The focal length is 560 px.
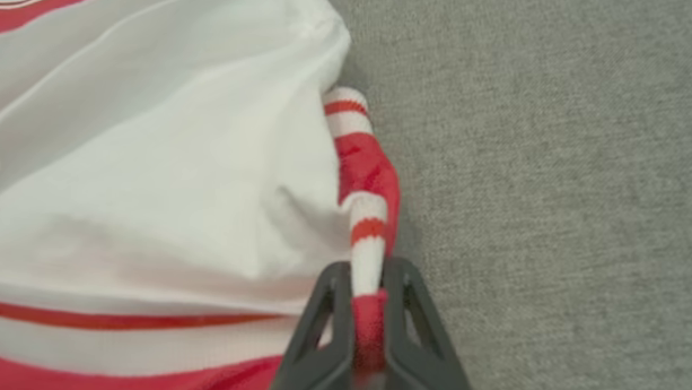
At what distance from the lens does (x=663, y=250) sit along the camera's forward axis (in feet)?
0.378

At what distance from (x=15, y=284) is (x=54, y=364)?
0.063ft

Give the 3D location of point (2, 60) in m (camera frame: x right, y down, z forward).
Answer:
(-0.086, -0.034, 0.140)

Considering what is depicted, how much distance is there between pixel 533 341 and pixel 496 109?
69mm

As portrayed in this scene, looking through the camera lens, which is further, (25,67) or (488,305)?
(25,67)

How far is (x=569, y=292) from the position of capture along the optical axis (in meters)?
0.113

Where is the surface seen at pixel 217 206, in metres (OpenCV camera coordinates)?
(-0.027, 0.003, 0.116)

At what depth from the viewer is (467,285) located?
0.391ft

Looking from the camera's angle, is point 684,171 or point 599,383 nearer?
point 599,383

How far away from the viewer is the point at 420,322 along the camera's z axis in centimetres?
8.5

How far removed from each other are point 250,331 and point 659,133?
107 mm

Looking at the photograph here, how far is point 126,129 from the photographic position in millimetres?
137

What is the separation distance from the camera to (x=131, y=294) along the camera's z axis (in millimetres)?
113

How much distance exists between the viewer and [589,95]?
0.488 feet

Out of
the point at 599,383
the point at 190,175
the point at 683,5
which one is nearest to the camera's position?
the point at 599,383

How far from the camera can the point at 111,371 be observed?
115 millimetres

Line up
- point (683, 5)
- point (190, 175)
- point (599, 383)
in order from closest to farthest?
point (599, 383)
point (190, 175)
point (683, 5)

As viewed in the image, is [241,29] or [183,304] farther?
[241,29]

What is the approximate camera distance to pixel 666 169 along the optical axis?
0.419ft

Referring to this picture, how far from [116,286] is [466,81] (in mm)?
109

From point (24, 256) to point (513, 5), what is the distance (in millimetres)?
159

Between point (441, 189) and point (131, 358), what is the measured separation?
0.081 m

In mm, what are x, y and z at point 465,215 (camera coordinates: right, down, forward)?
(28, 5, 131)
